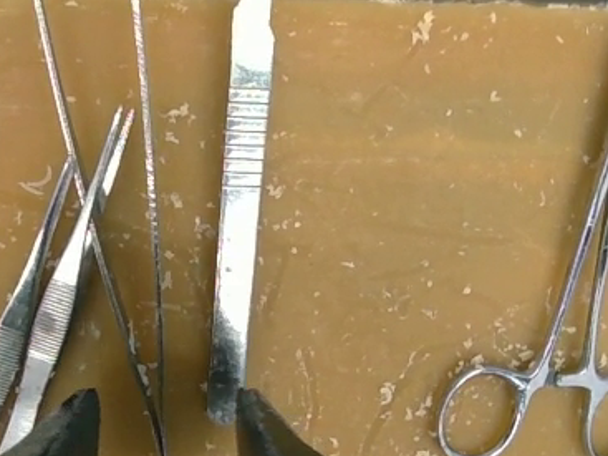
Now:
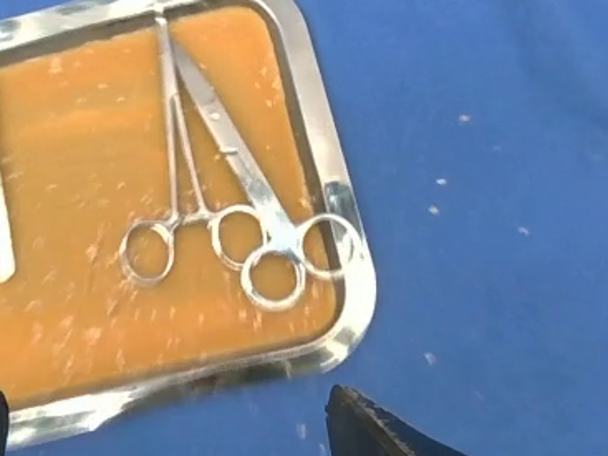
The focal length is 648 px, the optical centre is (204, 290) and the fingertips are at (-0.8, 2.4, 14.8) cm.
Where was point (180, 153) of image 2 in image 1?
[589, 265]
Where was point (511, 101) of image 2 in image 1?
out of view
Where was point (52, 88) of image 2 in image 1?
[401, 71]
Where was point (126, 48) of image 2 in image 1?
[561, 35]
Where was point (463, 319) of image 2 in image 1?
out of view
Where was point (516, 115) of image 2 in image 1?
out of view
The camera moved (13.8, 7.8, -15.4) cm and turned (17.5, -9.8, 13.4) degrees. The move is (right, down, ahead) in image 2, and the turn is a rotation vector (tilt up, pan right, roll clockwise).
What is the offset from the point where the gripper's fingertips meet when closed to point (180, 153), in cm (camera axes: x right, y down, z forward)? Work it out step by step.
In image 1: (589, 265)
Lens distortion: small
With the camera's turn undone = (589, 265) rotated by (-17.5, 9.8, -13.4) degrees = (770, 357)
Disparity in x = 770 - 180 = 590 px
Pixels from centre = 770 - 204 = 566 px
Depth = (focal length × move right - pixels from centre × move ahead) / disparity = (648 × 13.8 - 566 × (-15.4)) / 590 = (8942.4 - (-8716.4)) / 590 = 17658.8 / 590 = 29.9 cm
Right of the camera = (x - centre x) × depth / focal length = (180 - 204) × 29.9 / 648 = -1.1 cm
Down from the camera = (y - centre y) × depth / focal length = (153 - 290) × 29.9 / 648 = -6.3 cm
Offset = (right, down, depth) - fingertips = (-1.1, -6.3, 29.9) - (-0.8, 2.4, 14.8) = (-0.3, -8.7, 15.1) cm
Between the fingers? no
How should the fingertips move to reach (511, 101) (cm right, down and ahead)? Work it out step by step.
In image 1: out of view, so can't triangulate
Depth by eye ≈ 29.7 cm
Right of the camera = (x - centre x) × depth / focal length = (511 - 204) × 29.7 / 648 = 14.1 cm
Down from the camera = (y - centre y) × depth / focal length = (101 - 290) × 29.7 / 648 = -8.7 cm
Offset = (right, down, depth) - fingertips = (14.1, -8.7, 29.7) - (-0.8, 2.4, 14.8) = (14.9, -11.1, 14.9) cm
Between the fingers? no
